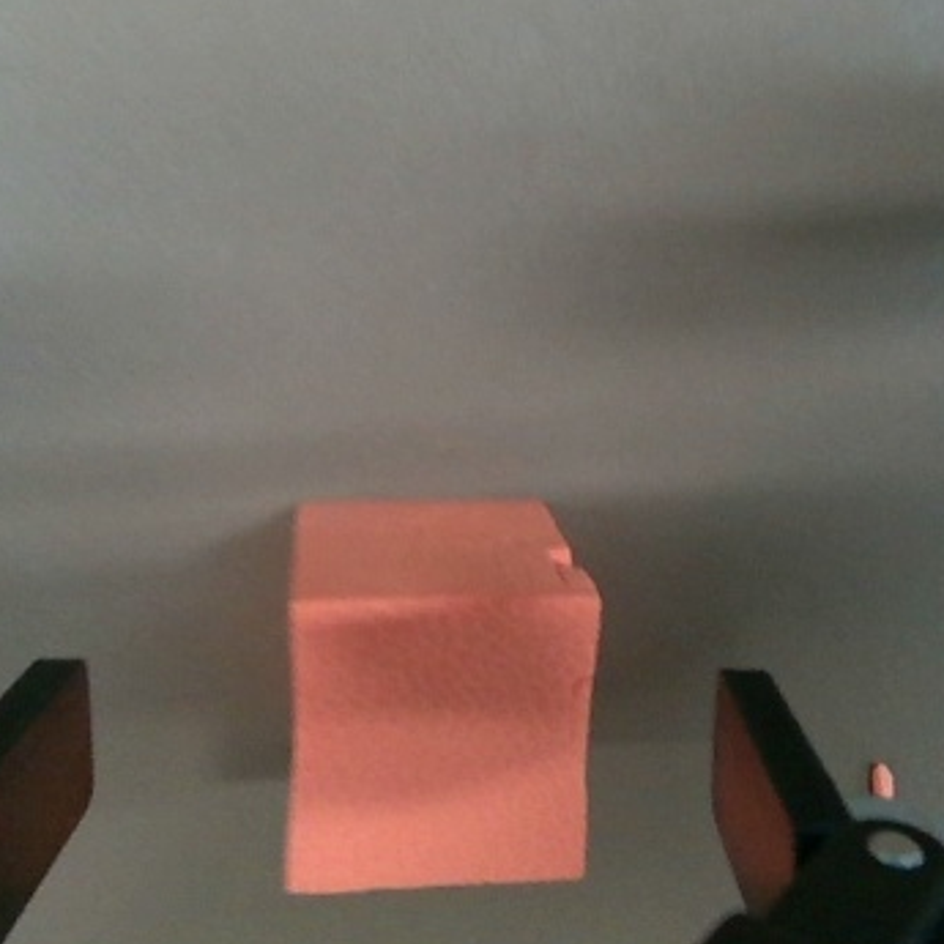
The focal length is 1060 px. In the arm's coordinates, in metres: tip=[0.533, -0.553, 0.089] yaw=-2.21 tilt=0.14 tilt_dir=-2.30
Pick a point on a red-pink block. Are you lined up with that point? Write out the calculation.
Red-pink block: at (447, 619)
Where the gripper would land: (392, 654)
Offset right in the picture: about 0.010 m
Offset up in the picture: about 0.006 m
Picture right, in the arm's axes = (cos(yaw), sin(yaw)) = (cos(-2.21), sin(-2.21)) = (-0.597, -0.803)
Picture up, in the arm's axes = (-sin(yaw), cos(yaw)) = (0.803, -0.597)
Move = offset right * picture right + offset up * picture up = 0.010 * (-0.597, -0.803) + 0.006 * (0.803, -0.597) = (-0.001, -0.012) m
New position = tip + move = (0.533, -0.553) + (-0.001, -0.012) = (0.532, -0.565) m
Length of the move = sqrt((-0.001)^2 + (-0.012)^2) = 0.012 m
Lined up (within 0.02 m)? 0.012 < 0.02, so yes
